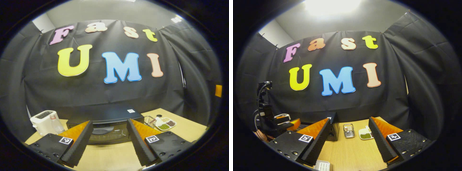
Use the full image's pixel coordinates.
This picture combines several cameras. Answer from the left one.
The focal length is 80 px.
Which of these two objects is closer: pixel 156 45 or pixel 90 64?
pixel 90 64

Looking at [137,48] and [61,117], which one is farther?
[137,48]

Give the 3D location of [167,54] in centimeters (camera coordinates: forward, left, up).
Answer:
(81.9, -78.3, 50.9)

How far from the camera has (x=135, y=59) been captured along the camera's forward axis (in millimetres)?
740

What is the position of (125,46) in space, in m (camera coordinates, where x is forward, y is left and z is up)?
(0.715, -0.127, 0.471)

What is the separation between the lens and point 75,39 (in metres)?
0.60

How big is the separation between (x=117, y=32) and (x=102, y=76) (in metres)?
0.64

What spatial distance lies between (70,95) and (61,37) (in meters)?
0.80

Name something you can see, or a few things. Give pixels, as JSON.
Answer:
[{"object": "wooden table", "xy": [184, 128]}, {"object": "curved handle", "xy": [103, 130]}]

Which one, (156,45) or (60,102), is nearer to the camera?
(60,102)

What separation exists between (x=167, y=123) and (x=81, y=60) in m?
0.92

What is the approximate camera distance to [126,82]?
2.345 feet

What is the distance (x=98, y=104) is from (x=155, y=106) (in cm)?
69.3

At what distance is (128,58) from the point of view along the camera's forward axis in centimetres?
72.1

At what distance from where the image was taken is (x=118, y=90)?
2.292ft

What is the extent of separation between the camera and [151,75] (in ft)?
2.58

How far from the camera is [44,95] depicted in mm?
523

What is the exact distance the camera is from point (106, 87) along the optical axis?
0.68 metres
